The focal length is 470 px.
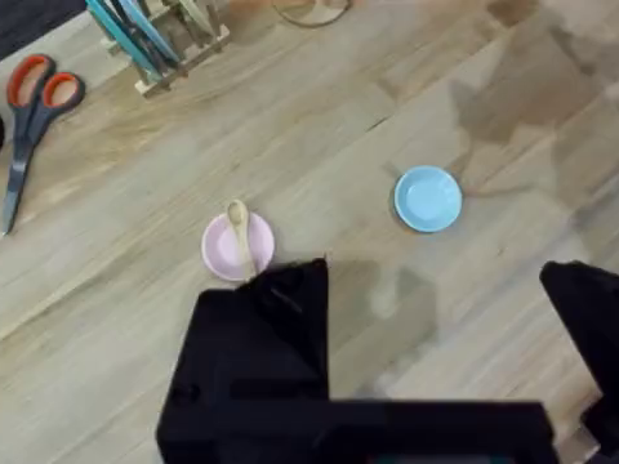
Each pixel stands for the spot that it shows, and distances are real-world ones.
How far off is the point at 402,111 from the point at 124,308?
0.393m

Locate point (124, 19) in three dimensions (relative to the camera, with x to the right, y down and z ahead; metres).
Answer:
(-0.184, -0.212, 0.479)

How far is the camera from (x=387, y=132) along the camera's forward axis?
564mm

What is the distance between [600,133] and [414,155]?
0.787 ft

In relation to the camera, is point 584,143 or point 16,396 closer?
point 16,396

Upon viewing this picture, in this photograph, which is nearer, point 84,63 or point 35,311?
point 35,311

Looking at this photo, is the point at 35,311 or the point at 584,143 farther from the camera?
the point at 584,143

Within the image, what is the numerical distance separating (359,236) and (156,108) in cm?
27.9

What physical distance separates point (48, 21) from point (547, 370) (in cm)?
162.9

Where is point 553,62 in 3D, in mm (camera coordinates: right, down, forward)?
(311, -216, 587)

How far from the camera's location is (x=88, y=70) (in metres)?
0.563

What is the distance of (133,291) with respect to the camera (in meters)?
0.523

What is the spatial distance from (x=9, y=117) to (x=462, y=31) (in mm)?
549

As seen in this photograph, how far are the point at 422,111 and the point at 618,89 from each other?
0.848 ft

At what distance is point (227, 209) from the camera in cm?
53.2

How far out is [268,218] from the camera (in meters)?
0.542

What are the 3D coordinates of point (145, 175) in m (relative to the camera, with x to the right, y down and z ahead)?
(-0.187, -0.064, 0.545)

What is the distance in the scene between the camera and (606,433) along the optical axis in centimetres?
49.3

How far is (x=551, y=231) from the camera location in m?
0.551

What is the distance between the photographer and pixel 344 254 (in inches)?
21.18

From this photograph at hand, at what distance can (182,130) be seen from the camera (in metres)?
0.555
